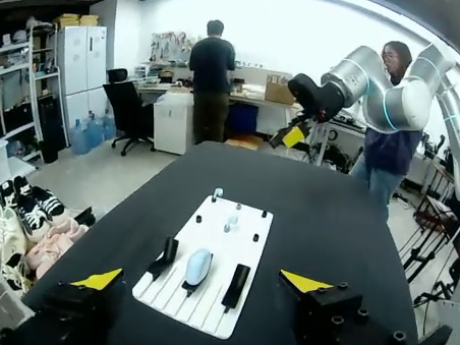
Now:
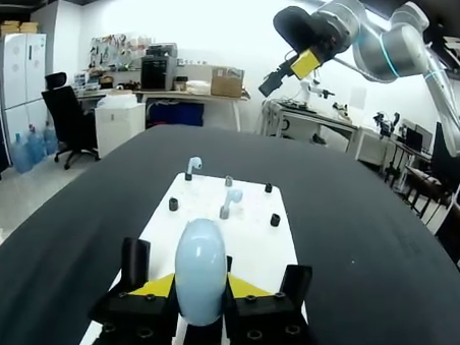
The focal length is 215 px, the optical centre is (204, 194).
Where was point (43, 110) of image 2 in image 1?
[103, 98]
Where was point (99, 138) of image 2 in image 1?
[156, 131]
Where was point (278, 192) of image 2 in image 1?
[270, 218]
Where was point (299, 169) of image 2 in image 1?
[303, 199]
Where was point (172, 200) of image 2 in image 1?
[198, 217]
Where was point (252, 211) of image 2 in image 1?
[246, 229]
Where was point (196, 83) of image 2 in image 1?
[252, 87]
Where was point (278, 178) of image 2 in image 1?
[280, 206]
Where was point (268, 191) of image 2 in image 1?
[263, 216]
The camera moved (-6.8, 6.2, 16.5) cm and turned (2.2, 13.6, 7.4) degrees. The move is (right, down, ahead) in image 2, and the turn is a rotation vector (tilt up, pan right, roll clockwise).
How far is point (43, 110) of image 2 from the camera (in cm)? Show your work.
Match in image 1: (103, 98)
Lens distortion: too large to triangulate
Depth ~ 239.5 cm
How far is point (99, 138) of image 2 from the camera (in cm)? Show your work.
Match in image 1: (156, 131)
Lens distortion: too large to triangulate
Depth ~ 211.4 cm
